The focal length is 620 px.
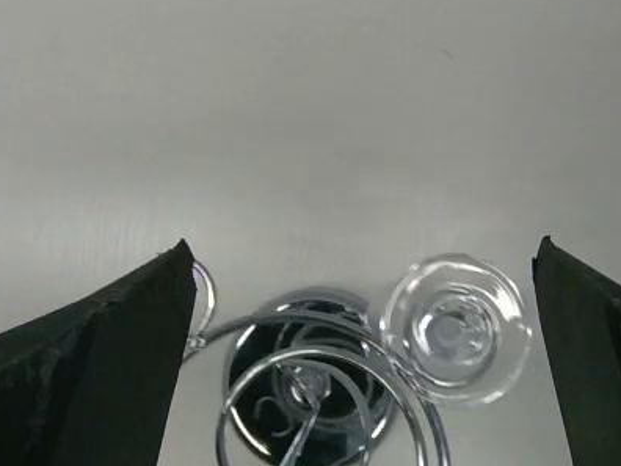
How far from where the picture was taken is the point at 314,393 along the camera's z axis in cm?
50.9

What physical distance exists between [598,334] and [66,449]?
0.09m

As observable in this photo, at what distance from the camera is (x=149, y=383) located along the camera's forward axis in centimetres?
12.9

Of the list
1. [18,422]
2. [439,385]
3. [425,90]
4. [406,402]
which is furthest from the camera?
[425,90]

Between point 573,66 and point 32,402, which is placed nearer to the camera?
point 32,402

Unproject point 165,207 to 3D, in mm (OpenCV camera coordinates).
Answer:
(-123, -23, 550)

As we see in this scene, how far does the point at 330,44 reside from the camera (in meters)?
0.55

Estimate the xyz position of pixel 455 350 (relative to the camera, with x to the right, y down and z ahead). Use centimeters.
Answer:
(6.9, 5.5, 29.0)

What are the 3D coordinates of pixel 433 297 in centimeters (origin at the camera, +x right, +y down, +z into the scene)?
(6.0, 3.1, 29.7)

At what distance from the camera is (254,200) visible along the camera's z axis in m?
0.54

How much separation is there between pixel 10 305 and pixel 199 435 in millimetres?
195

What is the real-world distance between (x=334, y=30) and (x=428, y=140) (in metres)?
0.13

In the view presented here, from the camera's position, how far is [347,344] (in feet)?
1.68

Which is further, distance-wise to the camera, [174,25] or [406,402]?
[174,25]

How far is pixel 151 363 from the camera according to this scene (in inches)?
5.10

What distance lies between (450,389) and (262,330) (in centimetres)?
25.4

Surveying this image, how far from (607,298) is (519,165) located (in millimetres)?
443

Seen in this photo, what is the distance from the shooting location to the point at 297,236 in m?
0.54

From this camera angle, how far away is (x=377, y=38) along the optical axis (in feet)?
1.78

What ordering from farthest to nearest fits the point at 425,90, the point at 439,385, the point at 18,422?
the point at 425,90 > the point at 439,385 > the point at 18,422

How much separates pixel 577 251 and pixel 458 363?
0.28 metres

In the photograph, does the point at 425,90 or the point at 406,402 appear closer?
the point at 406,402

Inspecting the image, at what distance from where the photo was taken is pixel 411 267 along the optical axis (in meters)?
0.52
